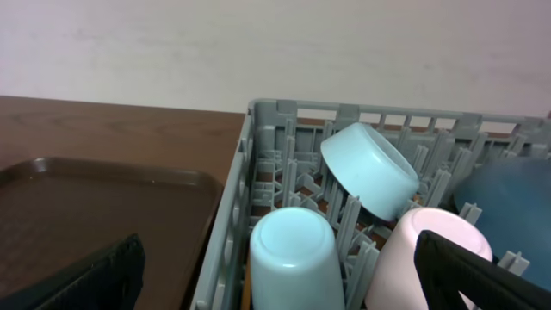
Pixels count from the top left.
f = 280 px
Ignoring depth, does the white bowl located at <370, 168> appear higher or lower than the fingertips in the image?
Higher
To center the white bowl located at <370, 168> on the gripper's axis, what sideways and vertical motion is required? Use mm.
Right 95 mm, then down 55 mm
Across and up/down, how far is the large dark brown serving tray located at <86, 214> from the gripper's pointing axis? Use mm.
Left 221 mm, then down 130 mm
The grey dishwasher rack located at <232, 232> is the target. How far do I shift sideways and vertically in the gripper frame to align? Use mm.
Left 32 mm, then down 78 mm
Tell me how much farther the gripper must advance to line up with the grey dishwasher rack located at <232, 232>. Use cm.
10.3 cm
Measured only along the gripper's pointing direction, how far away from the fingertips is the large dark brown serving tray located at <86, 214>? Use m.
0.194 m
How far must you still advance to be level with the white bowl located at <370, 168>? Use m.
0.171 m
